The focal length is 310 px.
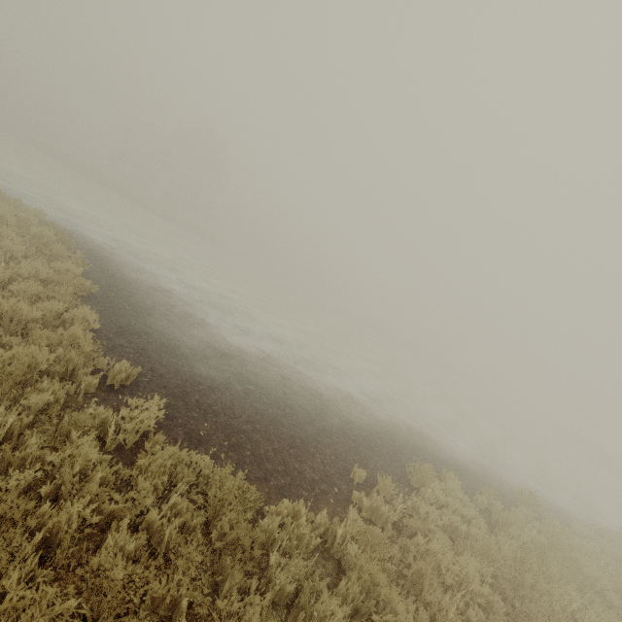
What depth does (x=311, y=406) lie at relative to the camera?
9234 mm

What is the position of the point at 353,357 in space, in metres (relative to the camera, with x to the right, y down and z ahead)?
(2.97, 3.24, 21.81)

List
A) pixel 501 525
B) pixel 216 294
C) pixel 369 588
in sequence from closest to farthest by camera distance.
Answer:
pixel 369 588
pixel 501 525
pixel 216 294

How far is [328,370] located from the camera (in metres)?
14.3

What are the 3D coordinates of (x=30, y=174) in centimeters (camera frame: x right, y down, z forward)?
(-2000, -974, 2219)

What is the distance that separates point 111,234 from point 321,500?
1792 centimetres

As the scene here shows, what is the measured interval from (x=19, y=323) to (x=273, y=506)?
5.42 m

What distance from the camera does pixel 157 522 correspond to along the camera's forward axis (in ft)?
11.3

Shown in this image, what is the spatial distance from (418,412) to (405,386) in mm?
5961

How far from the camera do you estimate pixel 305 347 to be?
16.5 meters

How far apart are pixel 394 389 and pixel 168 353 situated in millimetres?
14250

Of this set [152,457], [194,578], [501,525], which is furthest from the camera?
[501,525]

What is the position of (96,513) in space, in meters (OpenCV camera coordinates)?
(-2.27, 2.15, 3.30)

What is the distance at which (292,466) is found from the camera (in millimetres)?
5996

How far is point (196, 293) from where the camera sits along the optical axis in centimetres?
1476

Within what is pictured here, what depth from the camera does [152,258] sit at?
674 inches

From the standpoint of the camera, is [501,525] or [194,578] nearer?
[194,578]

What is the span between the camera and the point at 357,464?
6.75 metres

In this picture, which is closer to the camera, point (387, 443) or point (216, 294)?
point (387, 443)

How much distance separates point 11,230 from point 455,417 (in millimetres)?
23279

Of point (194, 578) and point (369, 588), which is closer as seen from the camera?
point (194, 578)

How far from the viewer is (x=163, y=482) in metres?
3.96
